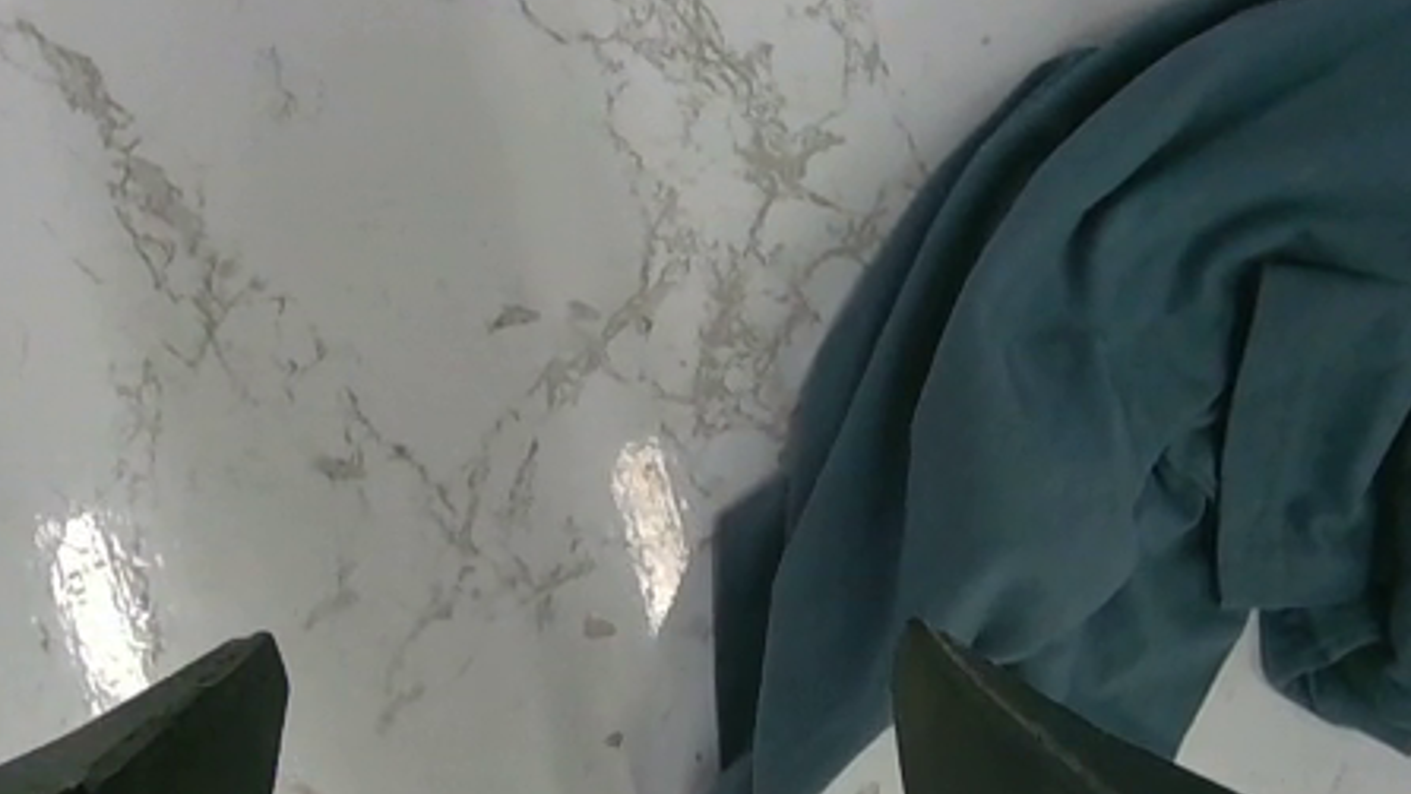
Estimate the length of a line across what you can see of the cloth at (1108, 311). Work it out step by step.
Real span ≈ 21.7 cm
Opposite edges: (1059, 61), (1190, 718)
Span in the image = √((1190 − 1059)² + (718 − 61)²) = 670 px
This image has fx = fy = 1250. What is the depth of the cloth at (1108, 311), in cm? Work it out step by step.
Depth = focal length × real span / span in the image = 1250 × 21.7 / 670 = 40.5 cm
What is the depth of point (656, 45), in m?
0.35
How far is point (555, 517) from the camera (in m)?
0.35
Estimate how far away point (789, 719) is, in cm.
32.3
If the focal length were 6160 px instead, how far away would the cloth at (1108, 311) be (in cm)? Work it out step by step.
Depth = focal length × real span / span in the image = 6160 × 21.7 / 670 = 199.5 cm
